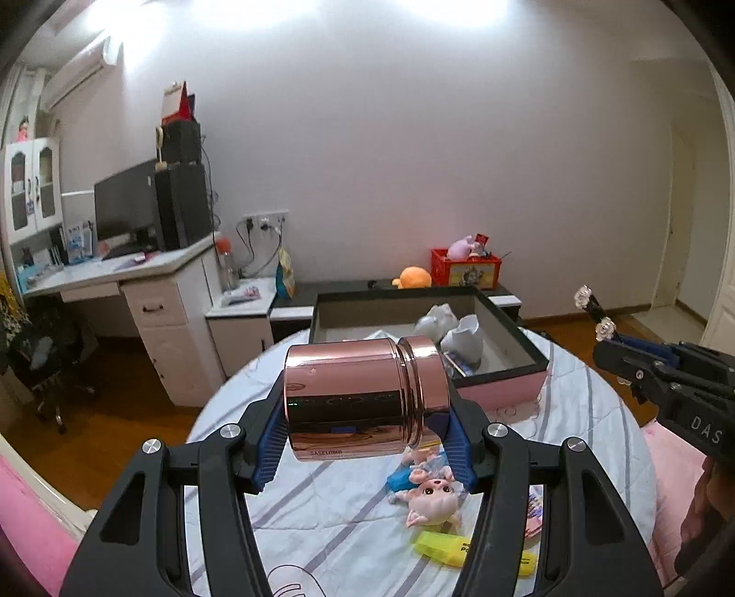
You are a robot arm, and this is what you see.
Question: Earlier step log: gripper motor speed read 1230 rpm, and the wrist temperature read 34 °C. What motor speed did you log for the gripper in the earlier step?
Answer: The gripper motor speed I logged was 1230 rpm.

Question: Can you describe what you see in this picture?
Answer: My gripper holds a shiny metallic container above a cloth-covered round surface with an open box, a small doll and a yellow highlighter, in a room with a desk, a monitor and speakers.

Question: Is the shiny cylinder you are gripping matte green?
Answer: No, the cylinder I'm gripping is a glossy rose-gold colour.

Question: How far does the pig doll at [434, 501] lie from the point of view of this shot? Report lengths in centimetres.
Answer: 17.1cm.

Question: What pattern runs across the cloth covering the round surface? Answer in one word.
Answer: Stripes

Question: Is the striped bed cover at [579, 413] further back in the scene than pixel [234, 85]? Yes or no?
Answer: No.

